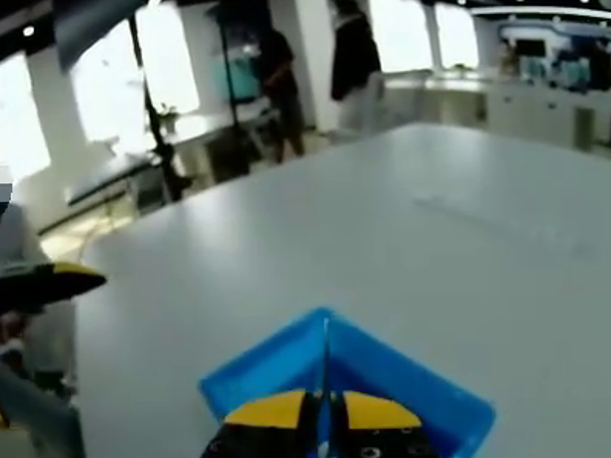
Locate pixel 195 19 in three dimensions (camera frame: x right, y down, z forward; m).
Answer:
(-1.466, -2.716, 3.456)

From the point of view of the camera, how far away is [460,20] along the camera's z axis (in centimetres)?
466.4

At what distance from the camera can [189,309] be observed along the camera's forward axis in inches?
15.13

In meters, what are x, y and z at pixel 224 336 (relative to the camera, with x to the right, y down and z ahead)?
(-0.088, 0.115, 0.331)

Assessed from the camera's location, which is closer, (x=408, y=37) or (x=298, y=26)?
(x=298, y=26)

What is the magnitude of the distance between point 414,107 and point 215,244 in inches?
62.32

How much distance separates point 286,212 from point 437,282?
0.322 m

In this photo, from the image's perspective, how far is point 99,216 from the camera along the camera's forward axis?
134.78 inches

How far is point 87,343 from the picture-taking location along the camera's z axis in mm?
343

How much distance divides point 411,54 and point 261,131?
349.6cm

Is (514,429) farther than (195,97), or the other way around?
(195,97)

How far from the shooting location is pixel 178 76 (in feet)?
11.909

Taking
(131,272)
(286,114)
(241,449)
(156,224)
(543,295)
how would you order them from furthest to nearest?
(286,114), (156,224), (131,272), (543,295), (241,449)

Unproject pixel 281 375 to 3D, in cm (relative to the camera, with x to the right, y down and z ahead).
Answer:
(-2.1, 12.3, 25.6)

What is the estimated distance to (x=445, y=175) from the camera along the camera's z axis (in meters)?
0.634

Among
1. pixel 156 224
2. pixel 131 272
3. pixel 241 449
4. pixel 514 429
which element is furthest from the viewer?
pixel 156 224

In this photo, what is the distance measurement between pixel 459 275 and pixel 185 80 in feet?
13.902

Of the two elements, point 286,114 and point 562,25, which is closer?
point 286,114

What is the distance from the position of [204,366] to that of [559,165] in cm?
80.9

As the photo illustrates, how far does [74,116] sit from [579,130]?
5.093m

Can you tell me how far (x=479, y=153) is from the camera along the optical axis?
2.398ft

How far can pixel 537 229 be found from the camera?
39.7cm

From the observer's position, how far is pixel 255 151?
2.563 metres
